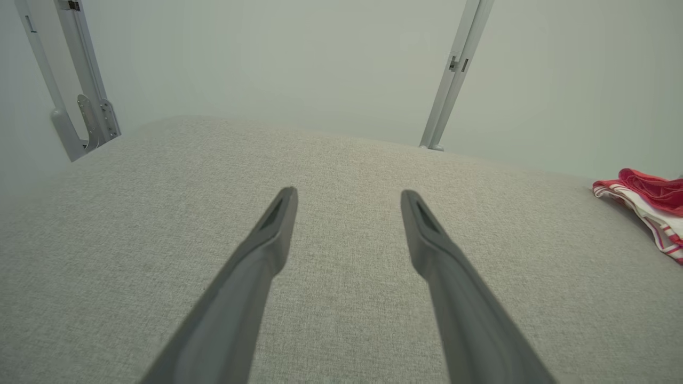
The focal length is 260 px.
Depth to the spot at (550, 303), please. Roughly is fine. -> Maybe 22 cm.
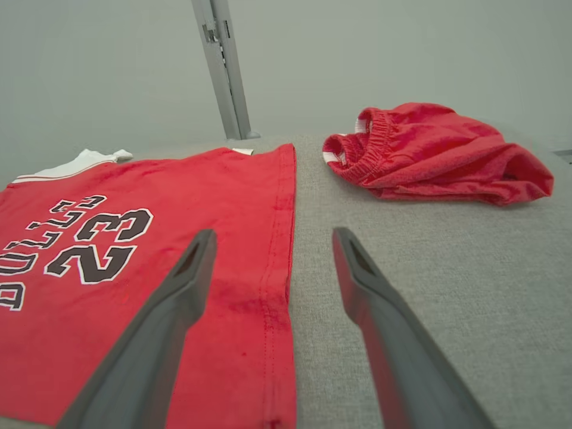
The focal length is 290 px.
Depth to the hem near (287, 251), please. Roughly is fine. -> Maybe 23 cm.
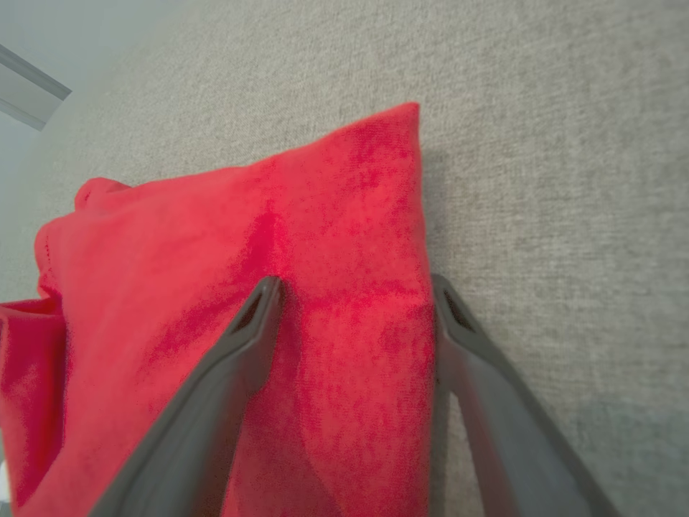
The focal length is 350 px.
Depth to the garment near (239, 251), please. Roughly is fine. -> Maybe 11 cm.
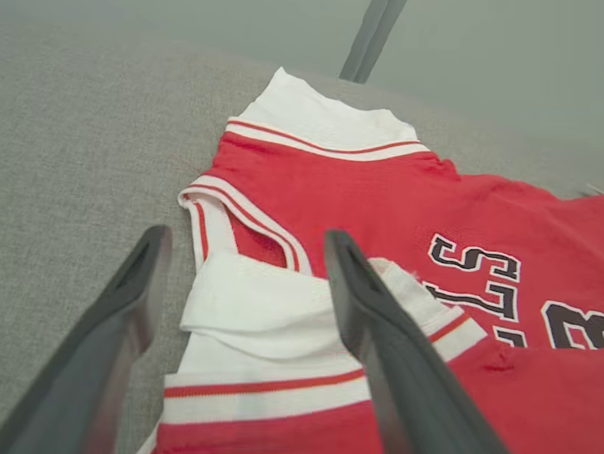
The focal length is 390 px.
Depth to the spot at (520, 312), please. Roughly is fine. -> Maybe 24 cm.
